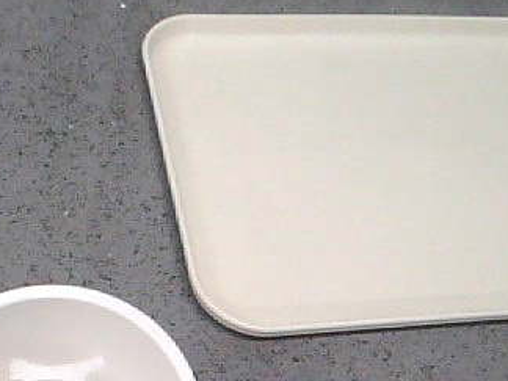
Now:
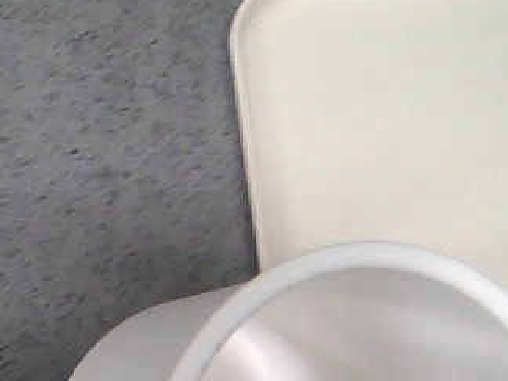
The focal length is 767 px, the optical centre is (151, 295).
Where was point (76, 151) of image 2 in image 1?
[23, 118]
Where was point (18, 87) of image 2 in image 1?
out of view
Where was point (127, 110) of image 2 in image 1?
[64, 95]
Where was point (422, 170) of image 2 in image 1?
[288, 143]
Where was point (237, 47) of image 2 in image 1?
[147, 54]
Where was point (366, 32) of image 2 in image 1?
[241, 58]
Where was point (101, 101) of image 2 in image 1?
[43, 88]
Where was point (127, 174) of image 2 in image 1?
[63, 134]
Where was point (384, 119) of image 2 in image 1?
[258, 111]
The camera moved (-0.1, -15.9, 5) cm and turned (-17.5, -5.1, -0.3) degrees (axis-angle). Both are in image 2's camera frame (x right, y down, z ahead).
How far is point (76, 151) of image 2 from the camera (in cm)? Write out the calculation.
In image 1: (23, 118)
Lens distortion: small
Corrected for the turn = (23, 118) rotated by (17.5, 5.1, 0.3) degrees = (83, -153)
Shift in y = -153 - 151 = -304 px
Pixels from centre = -153 - 295 = -448 px
Depth = (focal length × move down - pixels from centre × move ahead) / shift = (767 × (-15.9) - (-448) × 5) / (-304) = (-12195.3 - (-2240)) / (-304) = -9955.3 / (-304) = 32.7 cm
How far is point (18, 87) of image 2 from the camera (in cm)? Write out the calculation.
In image 1: out of view, so can't triangulate
Depth ≈ 33.1 cm
